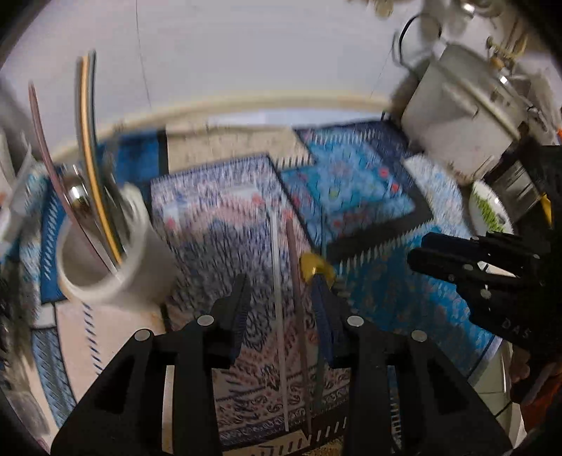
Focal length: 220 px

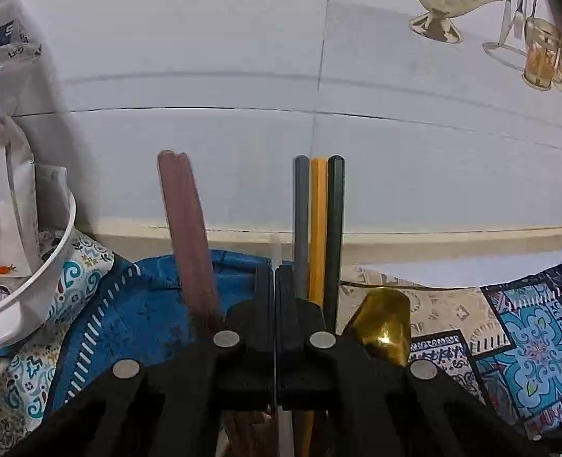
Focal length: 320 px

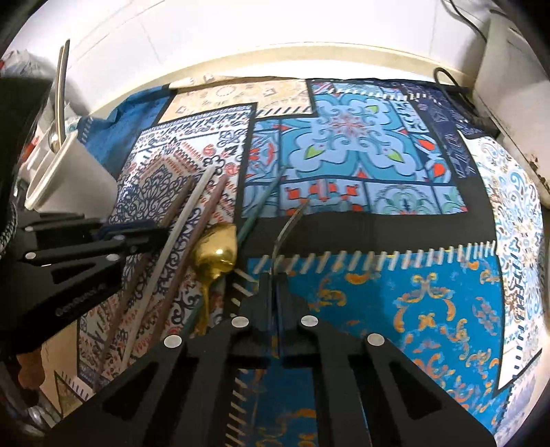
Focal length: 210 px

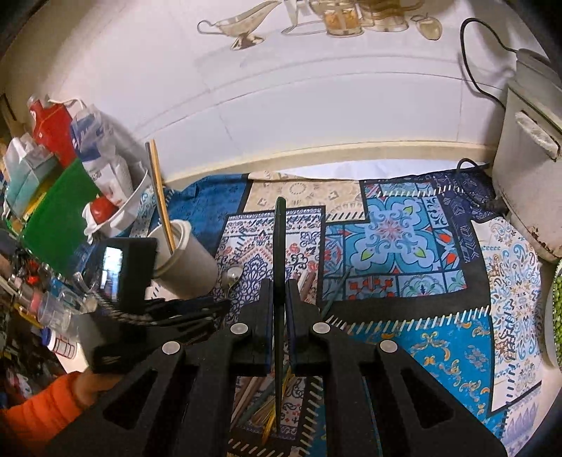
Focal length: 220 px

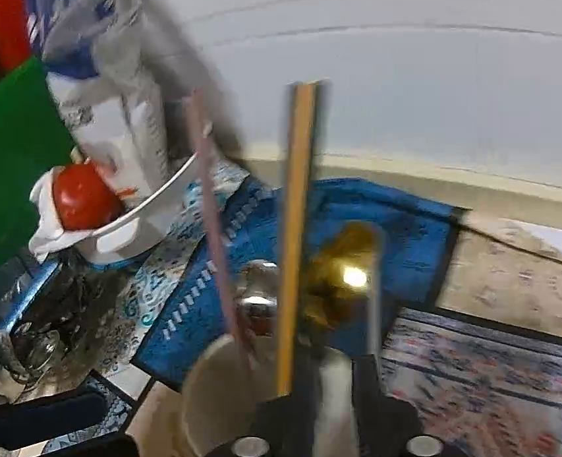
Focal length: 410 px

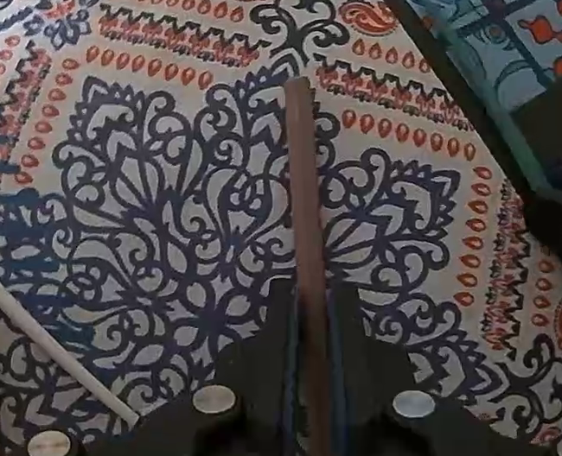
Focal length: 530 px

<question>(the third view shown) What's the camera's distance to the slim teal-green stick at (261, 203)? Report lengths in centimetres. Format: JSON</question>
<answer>{"value_cm": 15.7}</answer>
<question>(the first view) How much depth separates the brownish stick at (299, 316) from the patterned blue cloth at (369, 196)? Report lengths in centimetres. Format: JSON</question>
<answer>{"value_cm": 9.3}</answer>
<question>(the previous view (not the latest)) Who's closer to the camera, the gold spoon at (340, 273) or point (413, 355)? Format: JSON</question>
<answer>{"value": "gold spoon at (340, 273)"}</answer>
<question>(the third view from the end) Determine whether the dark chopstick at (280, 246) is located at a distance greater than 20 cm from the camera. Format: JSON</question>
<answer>{"value": false}</answer>
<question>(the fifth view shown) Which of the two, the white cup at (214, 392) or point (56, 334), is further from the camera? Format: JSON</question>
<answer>{"value": "point (56, 334)"}</answer>
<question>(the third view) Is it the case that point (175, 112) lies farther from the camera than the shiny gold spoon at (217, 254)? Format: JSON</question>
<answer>{"value": true}</answer>
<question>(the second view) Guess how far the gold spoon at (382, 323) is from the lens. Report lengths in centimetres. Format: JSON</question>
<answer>{"value_cm": 13.5}</answer>
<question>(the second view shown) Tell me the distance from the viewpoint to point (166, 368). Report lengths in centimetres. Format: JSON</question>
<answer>{"value_cm": 6.9}</answer>
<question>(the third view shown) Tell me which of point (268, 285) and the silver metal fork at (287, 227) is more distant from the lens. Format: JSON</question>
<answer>{"value": "silver metal fork at (287, 227)"}</answer>
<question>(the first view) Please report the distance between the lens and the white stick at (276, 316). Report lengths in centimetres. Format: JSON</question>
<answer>{"value_cm": 19.8}</answer>
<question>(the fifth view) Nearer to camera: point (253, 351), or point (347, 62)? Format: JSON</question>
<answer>{"value": "point (253, 351)"}</answer>
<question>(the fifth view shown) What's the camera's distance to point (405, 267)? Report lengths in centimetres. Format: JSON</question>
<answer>{"value_cm": 32.3}</answer>
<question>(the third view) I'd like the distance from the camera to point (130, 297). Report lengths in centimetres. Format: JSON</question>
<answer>{"value_cm": 14.3}</answer>
